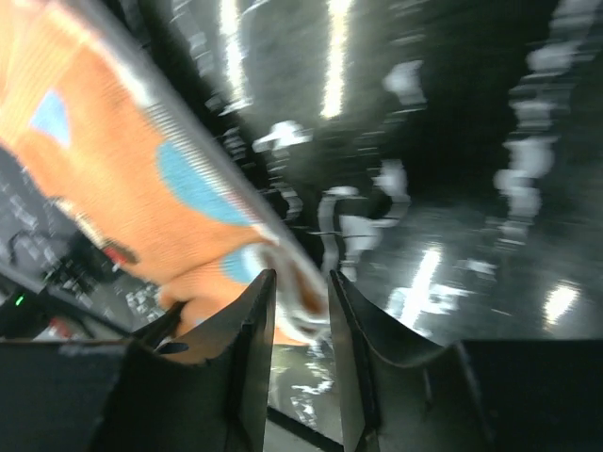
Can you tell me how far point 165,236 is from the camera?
188 mm

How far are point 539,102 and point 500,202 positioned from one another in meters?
0.032

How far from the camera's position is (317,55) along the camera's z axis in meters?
0.110

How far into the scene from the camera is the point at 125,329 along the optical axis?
40.0 centimetres

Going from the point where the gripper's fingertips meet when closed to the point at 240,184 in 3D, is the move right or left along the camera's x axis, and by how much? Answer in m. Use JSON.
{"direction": "left", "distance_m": 0.025}

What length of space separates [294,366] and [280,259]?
124 mm

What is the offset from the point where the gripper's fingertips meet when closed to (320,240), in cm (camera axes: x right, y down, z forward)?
(0.9, -1.5, 1.3)

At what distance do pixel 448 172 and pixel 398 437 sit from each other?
0.276 ft

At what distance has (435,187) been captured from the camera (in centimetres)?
12.0

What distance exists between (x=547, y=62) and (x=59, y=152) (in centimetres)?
20.2

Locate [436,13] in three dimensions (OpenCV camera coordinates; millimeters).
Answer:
(32, -53, 90)

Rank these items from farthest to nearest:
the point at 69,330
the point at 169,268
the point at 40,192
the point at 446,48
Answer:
the point at 69,330, the point at 40,192, the point at 169,268, the point at 446,48

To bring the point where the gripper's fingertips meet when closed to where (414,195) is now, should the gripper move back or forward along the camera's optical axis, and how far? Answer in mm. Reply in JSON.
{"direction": "back", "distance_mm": 23}

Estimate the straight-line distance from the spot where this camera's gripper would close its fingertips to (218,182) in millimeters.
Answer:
51

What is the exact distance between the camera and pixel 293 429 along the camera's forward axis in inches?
14.13

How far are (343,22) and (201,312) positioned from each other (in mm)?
175

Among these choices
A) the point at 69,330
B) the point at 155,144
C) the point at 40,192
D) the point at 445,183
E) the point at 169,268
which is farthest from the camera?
the point at 69,330

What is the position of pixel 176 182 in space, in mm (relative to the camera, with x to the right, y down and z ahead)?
(-56, -21, 159)

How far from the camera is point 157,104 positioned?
0.136 meters

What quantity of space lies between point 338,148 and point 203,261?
0.100 meters

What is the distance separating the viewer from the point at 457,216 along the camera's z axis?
0.124m

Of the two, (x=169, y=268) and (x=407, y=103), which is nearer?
(x=407, y=103)

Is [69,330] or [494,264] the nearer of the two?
[494,264]

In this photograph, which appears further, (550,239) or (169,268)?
(169,268)

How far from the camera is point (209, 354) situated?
68mm

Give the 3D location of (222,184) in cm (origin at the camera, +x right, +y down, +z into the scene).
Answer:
(-3.3, -1.9, 15.0)

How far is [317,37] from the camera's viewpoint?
0.350 ft
